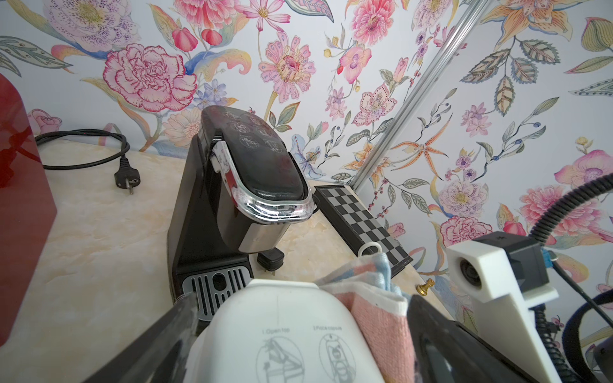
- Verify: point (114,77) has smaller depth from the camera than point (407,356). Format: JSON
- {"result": false}
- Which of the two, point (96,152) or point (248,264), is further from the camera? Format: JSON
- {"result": "point (96,152)"}
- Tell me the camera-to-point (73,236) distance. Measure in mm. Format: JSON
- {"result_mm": 307}
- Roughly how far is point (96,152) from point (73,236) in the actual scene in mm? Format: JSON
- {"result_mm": 208}
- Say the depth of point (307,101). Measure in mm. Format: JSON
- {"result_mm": 628}
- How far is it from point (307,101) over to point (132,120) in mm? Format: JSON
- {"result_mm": 430}
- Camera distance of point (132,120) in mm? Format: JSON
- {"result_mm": 477}
